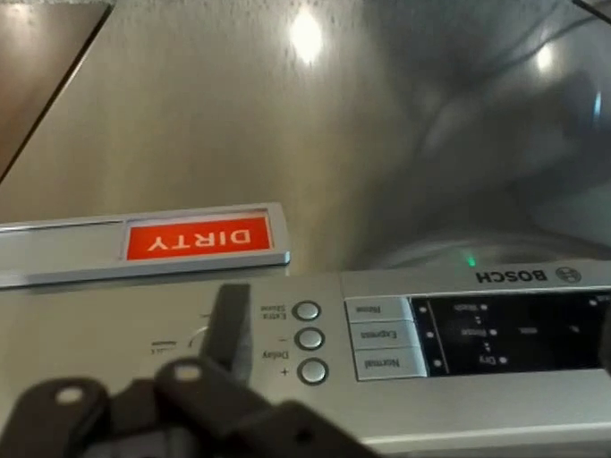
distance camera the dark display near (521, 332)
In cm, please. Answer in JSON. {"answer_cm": 29.1}
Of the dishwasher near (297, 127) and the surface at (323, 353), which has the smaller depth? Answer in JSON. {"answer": "surface at (323, 353)"}
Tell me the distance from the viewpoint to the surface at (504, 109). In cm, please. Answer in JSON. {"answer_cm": 55.6}
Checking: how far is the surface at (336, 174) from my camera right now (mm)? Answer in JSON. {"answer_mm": 447}
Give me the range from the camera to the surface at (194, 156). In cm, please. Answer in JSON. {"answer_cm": 46.6}
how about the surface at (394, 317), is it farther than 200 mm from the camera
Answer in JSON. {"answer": true}
